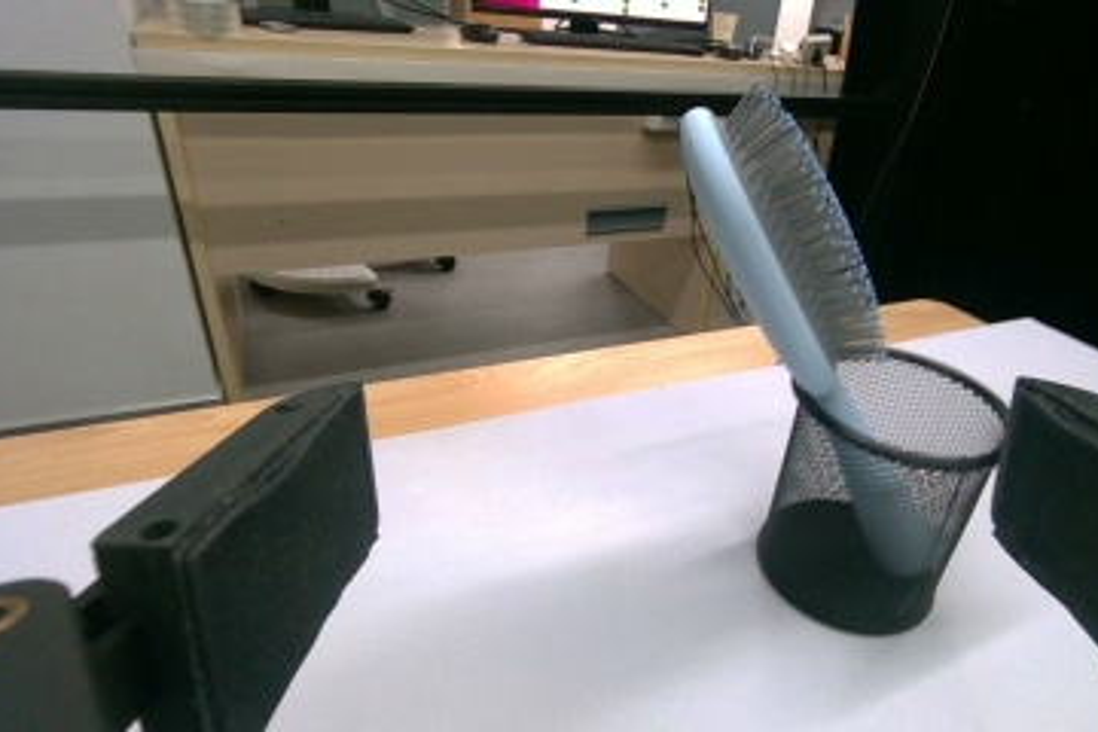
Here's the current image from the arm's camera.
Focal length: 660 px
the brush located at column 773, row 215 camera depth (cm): 21.6
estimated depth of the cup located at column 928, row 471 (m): 0.238
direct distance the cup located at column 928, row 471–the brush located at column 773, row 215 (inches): 4.3
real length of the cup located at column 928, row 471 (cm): 12.5
